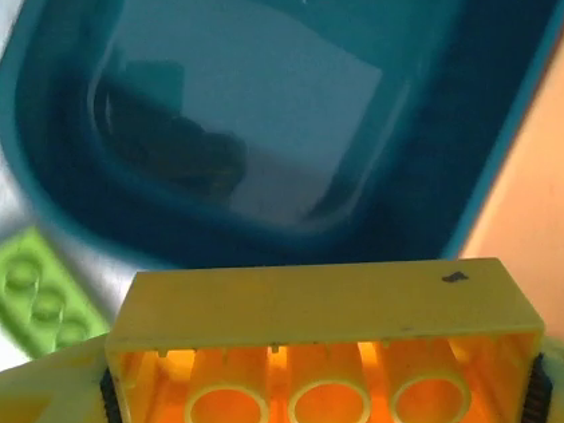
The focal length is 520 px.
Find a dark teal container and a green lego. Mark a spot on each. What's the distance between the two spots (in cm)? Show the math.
Dark teal container: at (275, 58), depth ≈ 22.8 cm
Green lego: at (22, 283), depth ≈ 20.5 cm
Difference across the image ≈ 13.6 cm
Depth difference = 22.8 - 20.5 = 2.3 cm
Straight-line distance = sqrt(difference across the image^2 + depth difference^2) = sqrt(13.6^2 + 2.3^2) = 13.8 cm
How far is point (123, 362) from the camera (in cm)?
7.6
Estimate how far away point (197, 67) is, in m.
0.219
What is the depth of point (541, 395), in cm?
7.2
